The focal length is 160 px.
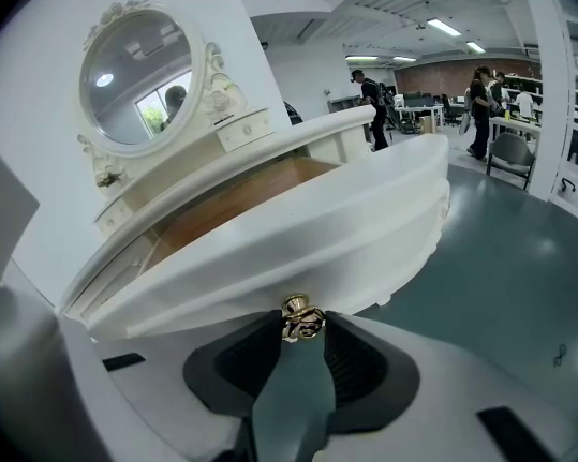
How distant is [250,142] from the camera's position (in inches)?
17.12

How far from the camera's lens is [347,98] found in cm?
279.4

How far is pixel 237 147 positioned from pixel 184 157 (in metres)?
0.17

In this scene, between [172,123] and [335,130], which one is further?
[172,123]

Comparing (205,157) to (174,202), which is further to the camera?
(205,157)

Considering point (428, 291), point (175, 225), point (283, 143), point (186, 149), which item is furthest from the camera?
point (428, 291)

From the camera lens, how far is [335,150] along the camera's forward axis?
0.28 meters

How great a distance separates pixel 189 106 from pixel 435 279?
116.1cm

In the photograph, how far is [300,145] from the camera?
8.78 inches

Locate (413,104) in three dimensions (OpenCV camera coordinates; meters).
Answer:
(3.421, -3.617, 3.033)

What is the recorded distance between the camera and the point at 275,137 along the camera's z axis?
20.9 cm

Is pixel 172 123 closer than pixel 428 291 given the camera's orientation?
Yes

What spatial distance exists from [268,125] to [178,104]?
0.33 metres

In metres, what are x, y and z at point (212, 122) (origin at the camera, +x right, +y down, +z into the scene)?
(-0.265, -0.365, 0.465)

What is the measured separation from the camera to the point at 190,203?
0.25 metres

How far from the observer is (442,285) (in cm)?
48.8

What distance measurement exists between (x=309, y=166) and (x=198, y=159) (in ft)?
1.31

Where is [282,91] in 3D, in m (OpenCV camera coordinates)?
(-0.185, -2.750, 2.594)

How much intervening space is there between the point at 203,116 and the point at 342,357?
67.2 cm

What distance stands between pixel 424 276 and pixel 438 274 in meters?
0.07

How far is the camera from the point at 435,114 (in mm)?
2713

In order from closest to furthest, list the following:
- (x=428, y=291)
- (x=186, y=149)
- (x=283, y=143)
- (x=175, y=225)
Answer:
(x=283, y=143) → (x=175, y=225) → (x=186, y=149) → (x=428, y=291)

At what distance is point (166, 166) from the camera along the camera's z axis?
1.388ft
